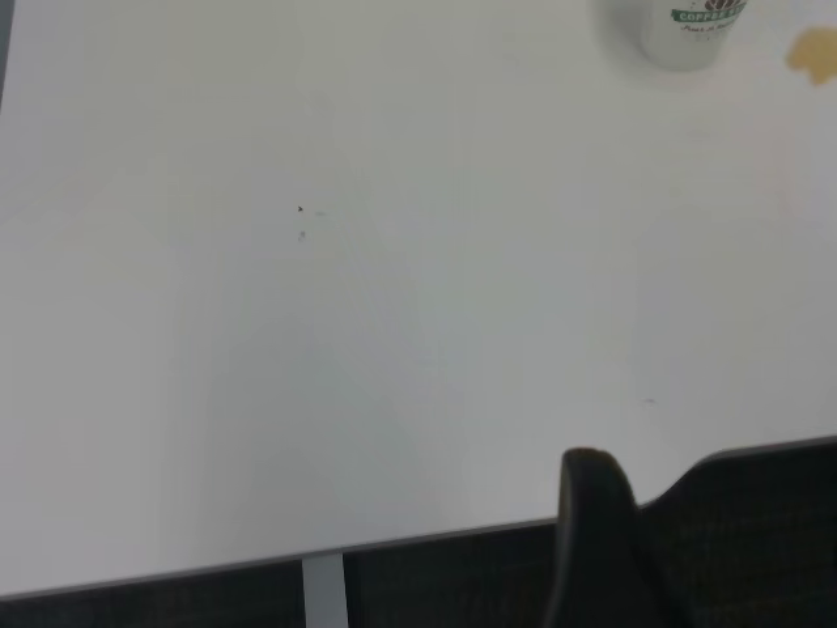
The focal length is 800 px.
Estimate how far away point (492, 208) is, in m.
0.55
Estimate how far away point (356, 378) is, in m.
0.50
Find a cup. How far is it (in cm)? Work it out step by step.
Pixel: (680, 33)
Edge pixels: (641, 35), (726, 35)
Size in the image = 726 - 641 = 85 px
Actual size ≈ 6.0 cm
Distance from the camera = focal length * actual size / size in the image = 800 * 6.0 / 85 = 56.5 cm
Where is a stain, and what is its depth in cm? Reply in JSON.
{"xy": [814, 51], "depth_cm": 60.7}
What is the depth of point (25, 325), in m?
0.52
